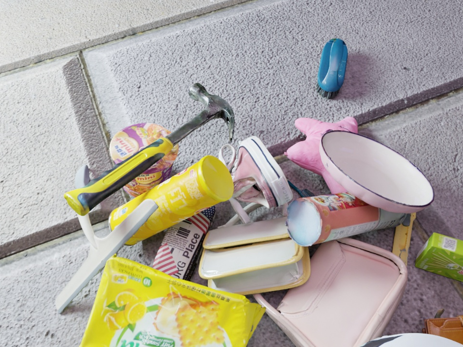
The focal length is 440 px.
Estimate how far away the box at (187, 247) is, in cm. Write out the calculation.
Opposite edges: (212, 206), (183, 279)
Real size across the line of sight ≈ 13.2 cm
Size in the image = √((212 − 183)² + (279 − 206)²) = 79 px
Depth = focal length × real size ÷ size in the image = 440 × 13.2 ÷ 79 = 73.5 cm
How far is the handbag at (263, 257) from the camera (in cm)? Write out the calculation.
Opposite edges: (201, 255), (309, 255)
Real size across the line of sight ≈ 17.2 cm
Size in the image = 309 − 201 = 108 px
Depth = focal length × real size ÷ size in the image = 440 × 17.2 ÷ 108 = 70.1 cm
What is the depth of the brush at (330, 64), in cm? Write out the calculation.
Opposite edges: (337, 38), (326, 98)
Real size across the line of sight ≈ 12.5 cm
Size in the image = √((337 − 326)² + (98 − 38)²) = 61 px
Depth = focal length × real size ÷ size in the image = 440 × 12.5 ÷ 61 = 90.2 cm
